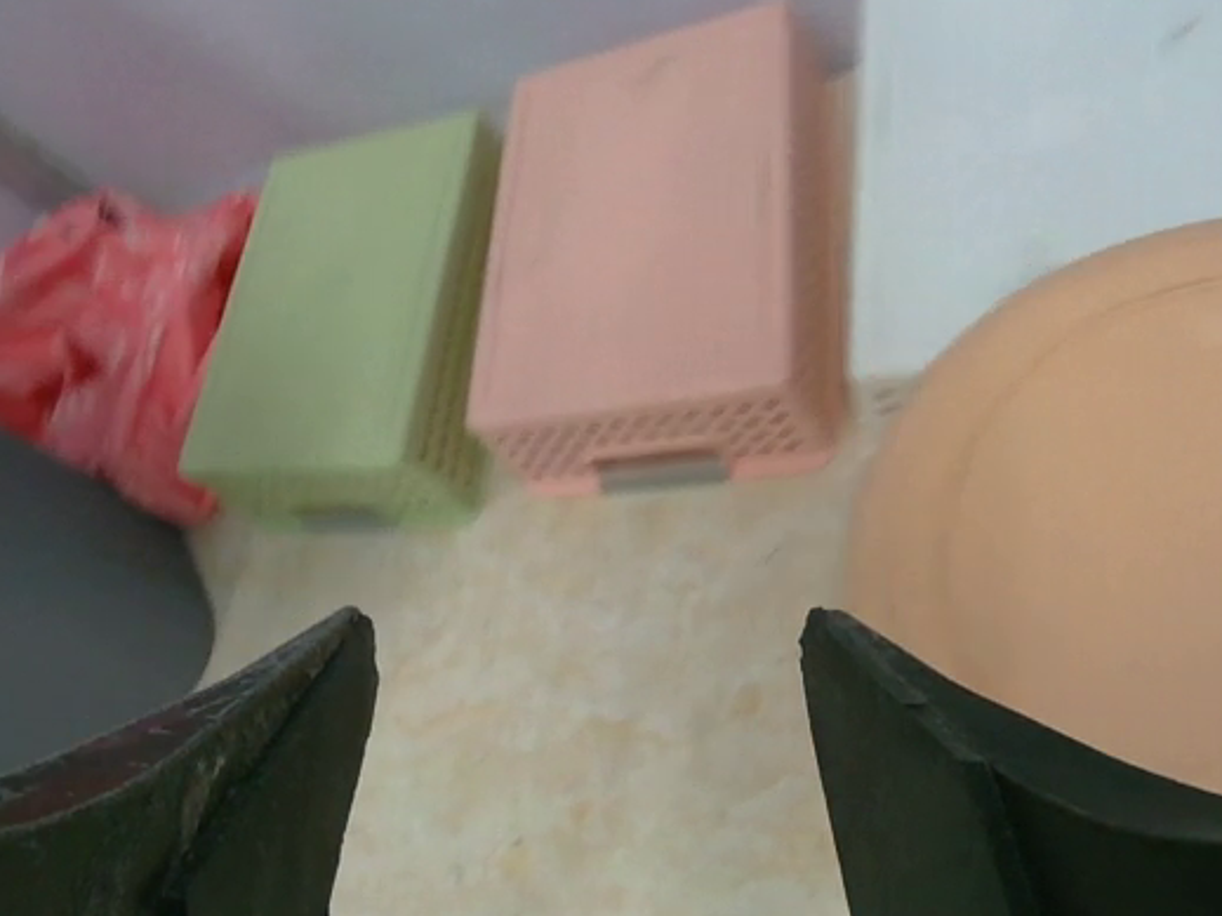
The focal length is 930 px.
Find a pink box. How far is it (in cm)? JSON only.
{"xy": [660, 309], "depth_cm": 50.5}
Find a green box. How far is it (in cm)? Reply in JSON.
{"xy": [330, 403], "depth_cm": 58.7}
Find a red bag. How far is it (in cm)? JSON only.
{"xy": [81, 340], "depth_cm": 74.9}
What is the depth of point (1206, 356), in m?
0.23
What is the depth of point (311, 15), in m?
0.66
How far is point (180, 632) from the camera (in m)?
0.65
